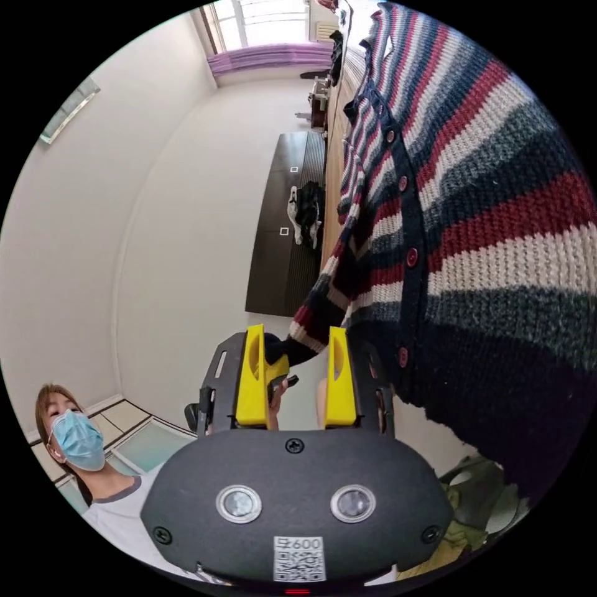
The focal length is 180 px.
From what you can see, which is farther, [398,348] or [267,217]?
[267,217]

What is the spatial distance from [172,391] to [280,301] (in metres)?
1.81

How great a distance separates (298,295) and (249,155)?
5.513 ft

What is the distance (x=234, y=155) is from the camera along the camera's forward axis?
150.2 centimetres

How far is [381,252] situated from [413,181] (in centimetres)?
9.6

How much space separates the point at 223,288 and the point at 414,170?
166.5 centimetres

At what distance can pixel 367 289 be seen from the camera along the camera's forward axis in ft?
0.78

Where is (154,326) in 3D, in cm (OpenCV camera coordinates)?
(-170.8, 22.9, 166.7)

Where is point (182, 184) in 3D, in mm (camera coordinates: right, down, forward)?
(-1430, -1505, 1571)

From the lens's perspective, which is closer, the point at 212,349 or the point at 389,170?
the point at 389,170

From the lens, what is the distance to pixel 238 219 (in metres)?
1.52

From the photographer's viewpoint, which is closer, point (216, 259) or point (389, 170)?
point (389, 170)

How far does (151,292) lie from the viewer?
1.65m

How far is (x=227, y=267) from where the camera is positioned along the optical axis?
1.56 meters

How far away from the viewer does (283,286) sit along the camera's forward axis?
141.8 centimetres

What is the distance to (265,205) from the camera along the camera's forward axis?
4.707ft

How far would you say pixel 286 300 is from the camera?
1.42m

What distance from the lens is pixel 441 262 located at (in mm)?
104

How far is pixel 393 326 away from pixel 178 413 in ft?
8.77

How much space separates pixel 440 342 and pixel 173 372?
233.8 cm

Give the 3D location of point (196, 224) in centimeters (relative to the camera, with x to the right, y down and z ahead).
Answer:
(-108.0, -86.8, 157.1)
